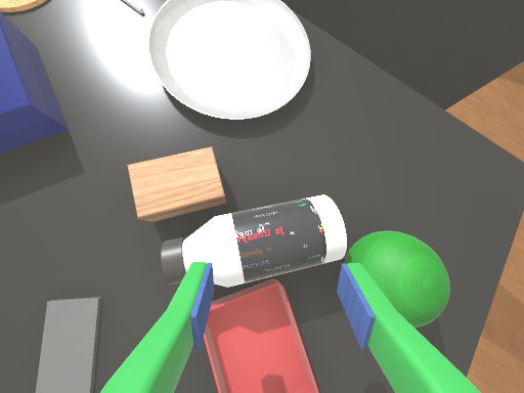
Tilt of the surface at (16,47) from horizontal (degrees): 90 degrees
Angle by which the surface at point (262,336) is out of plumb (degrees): 90 degrees
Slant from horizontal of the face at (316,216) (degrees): 21 degrees
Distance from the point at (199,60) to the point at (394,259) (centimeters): 23cm
